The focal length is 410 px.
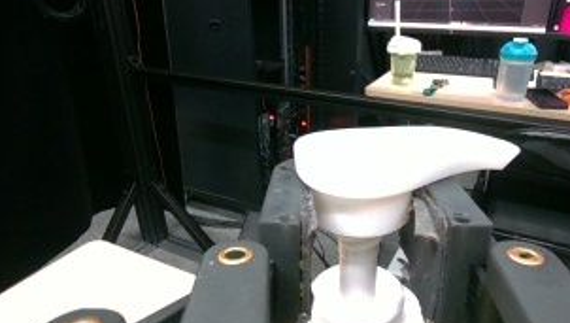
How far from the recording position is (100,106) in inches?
63.25

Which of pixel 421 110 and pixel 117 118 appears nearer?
pixel 421 110

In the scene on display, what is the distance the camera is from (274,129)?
6.640 ft

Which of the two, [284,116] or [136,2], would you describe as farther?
[284,116]

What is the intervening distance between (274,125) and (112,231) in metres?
0.853

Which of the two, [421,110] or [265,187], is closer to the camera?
[421,110]

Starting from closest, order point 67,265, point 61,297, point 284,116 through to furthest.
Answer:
point 61,297 → point 67,265 → point 284,116

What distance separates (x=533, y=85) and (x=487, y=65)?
216 mm

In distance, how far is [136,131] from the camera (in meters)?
1.579

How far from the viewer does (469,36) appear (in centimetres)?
143.0

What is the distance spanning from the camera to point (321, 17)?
1.877 m

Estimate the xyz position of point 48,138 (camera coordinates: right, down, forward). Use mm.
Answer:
(-800, -77, 1469)

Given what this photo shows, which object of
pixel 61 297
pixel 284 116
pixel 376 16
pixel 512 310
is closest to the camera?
pixel 512 310

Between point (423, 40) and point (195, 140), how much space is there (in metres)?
1.025

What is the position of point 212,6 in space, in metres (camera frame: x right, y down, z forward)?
(-0.261, -0.566, 1.534)

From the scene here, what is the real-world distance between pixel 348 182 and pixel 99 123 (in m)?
1.711

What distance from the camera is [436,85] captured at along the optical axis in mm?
1177

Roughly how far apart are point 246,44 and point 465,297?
5.057 ft

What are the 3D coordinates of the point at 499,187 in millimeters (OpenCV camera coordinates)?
(651, 80, 1189)

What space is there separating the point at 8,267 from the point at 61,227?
0.680 ft

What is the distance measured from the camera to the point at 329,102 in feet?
3.646

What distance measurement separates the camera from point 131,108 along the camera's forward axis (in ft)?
5.035

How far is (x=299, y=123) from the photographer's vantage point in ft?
7.078
